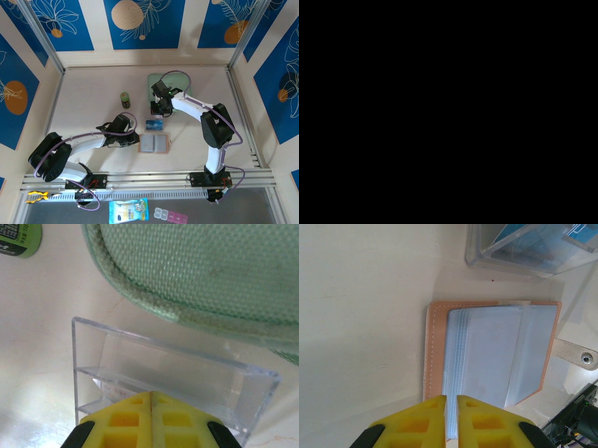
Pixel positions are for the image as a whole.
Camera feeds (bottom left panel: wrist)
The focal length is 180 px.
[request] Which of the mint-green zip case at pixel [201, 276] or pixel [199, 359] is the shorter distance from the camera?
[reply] The mint-green zip case at pixel [201, 276], it seems.
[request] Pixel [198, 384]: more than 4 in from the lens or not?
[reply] Yes
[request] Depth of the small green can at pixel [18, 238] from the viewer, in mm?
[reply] About 152 mm.
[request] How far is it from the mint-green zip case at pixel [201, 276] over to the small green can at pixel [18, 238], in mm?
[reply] Roughly 172 mm.
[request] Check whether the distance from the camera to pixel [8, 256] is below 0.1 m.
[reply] No
